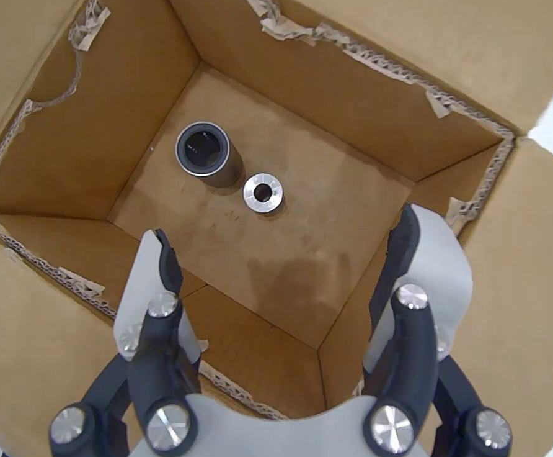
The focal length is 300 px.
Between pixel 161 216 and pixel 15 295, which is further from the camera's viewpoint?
pixel 161 216

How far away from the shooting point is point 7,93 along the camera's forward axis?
0.636 feet

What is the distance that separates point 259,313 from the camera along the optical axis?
0.330m

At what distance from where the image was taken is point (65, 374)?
0.188 m

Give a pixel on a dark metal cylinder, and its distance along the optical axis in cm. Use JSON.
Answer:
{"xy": [203, 155], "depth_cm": 29.7}

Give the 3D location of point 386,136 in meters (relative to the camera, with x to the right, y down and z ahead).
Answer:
(0.099, -0.084, 0.262)

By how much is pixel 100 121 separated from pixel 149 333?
25.4 cm

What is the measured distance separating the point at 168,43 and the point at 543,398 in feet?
1.353

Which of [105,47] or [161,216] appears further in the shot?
[161,216]

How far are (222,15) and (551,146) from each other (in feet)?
1.274

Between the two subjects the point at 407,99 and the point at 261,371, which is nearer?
the point at 407,99

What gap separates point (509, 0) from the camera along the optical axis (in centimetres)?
15.3

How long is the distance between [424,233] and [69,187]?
306 millimetres

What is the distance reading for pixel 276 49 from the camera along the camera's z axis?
9.12 inches

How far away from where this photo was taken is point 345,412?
0.061 metres

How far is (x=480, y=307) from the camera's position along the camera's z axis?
168mm

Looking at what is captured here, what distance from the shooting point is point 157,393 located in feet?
0.218

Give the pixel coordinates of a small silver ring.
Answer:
(262, 195)

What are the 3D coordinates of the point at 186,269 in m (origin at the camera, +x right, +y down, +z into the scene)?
(-0.104, 0.046, 0.339)
